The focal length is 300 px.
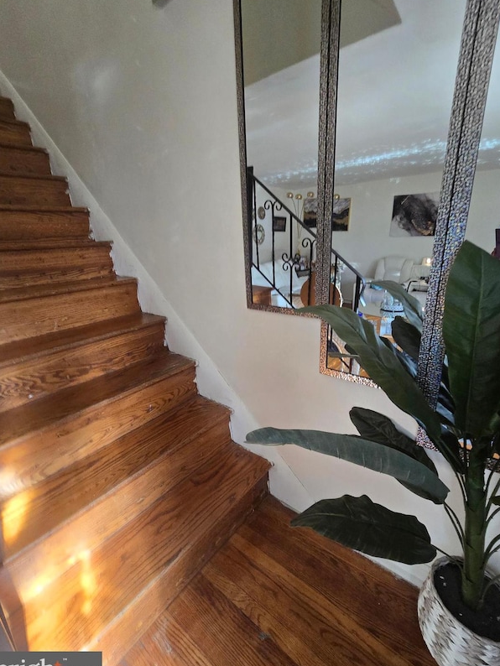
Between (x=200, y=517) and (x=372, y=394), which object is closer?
(x=372, y=394)

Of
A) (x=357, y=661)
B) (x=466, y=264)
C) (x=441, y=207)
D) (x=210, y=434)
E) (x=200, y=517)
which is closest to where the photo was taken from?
(x=466, y=264)

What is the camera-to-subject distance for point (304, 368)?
46.9 inches

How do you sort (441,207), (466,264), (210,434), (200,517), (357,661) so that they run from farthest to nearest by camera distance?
(210,434) > (200,517) > (357,661) > (441,207) > (466,264)

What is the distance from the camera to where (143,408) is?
4.59ft

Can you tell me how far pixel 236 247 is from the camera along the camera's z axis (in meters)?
1.24

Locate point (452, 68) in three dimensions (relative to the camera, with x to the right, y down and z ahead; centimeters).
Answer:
(45, -59, 67)

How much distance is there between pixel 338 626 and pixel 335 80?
171 cm

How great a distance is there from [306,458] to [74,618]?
927 mm

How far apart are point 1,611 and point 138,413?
75 cm

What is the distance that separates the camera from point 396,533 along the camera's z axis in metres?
0.66

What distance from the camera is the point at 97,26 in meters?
1.43

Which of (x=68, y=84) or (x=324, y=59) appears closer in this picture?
(x=324, y=59)

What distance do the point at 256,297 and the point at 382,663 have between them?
126cm

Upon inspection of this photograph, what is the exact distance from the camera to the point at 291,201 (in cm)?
103

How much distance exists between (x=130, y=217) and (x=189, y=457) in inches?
50.6

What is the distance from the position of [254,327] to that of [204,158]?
718mm

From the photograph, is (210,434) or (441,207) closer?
(441,207)

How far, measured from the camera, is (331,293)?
102cm

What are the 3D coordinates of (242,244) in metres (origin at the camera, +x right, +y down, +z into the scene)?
(-0.03, -0.36, 1.21)

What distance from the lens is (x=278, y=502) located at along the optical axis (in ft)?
4.89

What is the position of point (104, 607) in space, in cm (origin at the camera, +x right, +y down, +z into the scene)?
(-44, 84, 93)

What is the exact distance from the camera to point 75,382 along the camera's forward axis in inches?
54.1
